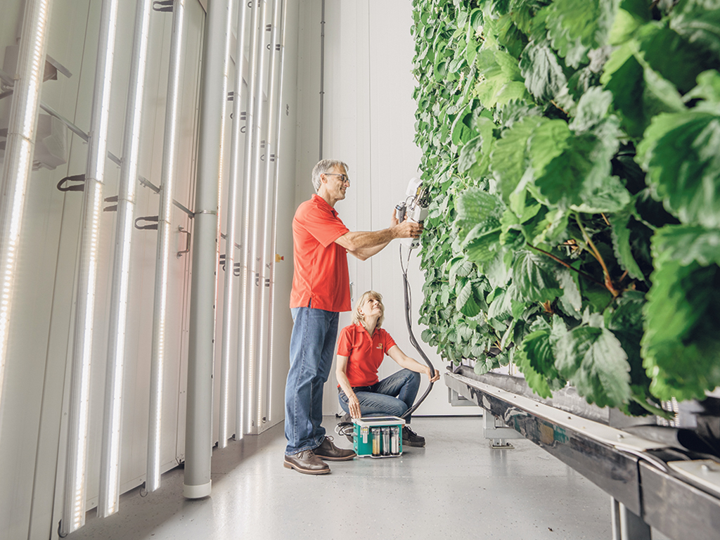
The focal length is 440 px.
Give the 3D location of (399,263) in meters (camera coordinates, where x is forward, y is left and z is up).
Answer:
(4.22, -0.39, 0.06)

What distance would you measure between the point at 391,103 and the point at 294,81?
3.21ft

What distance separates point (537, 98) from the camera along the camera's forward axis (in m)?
0.55

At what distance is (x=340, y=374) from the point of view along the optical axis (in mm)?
3018

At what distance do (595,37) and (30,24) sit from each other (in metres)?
1.41

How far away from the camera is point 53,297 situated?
145cm

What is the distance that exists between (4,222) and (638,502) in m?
1.44

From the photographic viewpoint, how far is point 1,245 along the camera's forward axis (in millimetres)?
1086

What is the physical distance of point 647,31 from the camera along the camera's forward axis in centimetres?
31

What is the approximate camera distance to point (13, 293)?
1.12m

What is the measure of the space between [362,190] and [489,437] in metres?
2.62

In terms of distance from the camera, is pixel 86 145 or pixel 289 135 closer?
pixel 86 145

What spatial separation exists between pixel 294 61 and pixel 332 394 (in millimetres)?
3221

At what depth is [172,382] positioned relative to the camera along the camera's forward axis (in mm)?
2262

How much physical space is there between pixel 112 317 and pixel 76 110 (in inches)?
28.9

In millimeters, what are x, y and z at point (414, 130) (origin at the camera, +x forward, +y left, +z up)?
(4382, -555, 1404)

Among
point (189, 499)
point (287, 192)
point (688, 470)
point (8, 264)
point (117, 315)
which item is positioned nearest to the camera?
point (688, 470)

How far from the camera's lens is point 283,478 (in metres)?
2.13

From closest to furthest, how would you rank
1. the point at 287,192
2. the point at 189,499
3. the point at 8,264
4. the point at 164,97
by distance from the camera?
the point at 8,264 < the point at 189,499 < the point at 164,97 < the point at 287,192

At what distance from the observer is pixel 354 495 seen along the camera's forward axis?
1.87 m

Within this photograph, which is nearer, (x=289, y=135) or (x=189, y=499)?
(x=189, y=499)

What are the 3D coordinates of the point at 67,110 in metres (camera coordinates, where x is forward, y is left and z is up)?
(1.51, 0.98, 0.54)
